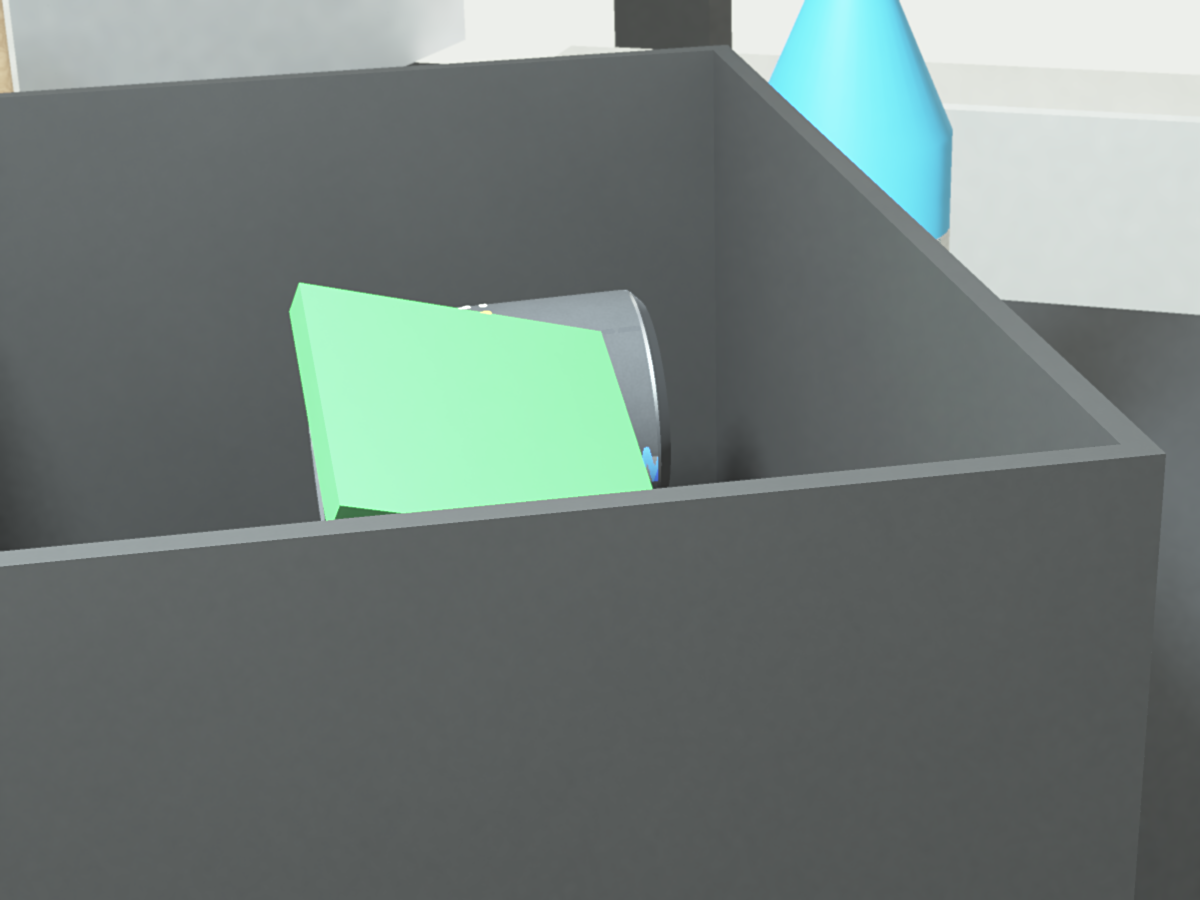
The tile at [455, 407] appears at a camera distance of 0.605 m.
The image puts pixel [280, 438] at a depth of 0.863 m.
Of pixel [996, 444] and pixel [1156, 197], the more distant from the viewpoint is pixel [1156, 197].
From where the picture was taken, pixel [622, 882] is about 0.496 m away.
Pixel [512, 494] is at a depth of 0.586 m.
Pixel [520, 198] sits 0.845 m from the camera.
The actual distance between the tile at [455, 407] and pixel [280, 438] is close to 0.271 m.
